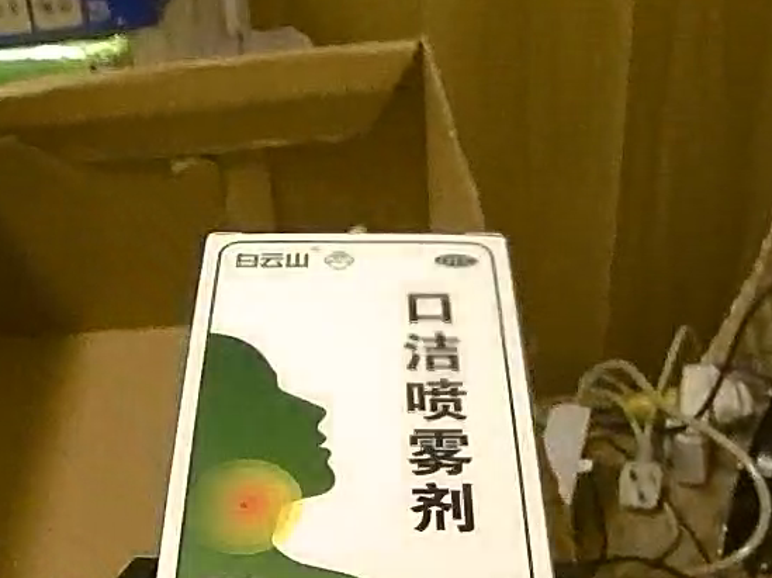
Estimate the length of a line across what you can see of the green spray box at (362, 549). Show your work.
Physical span: about 4.8 cm
Edges: (161, 549), (549, 549)
Span in pixels = 549 - 161 = 388 px
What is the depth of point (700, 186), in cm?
88.9
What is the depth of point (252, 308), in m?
0.16
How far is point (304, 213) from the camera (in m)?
0.43
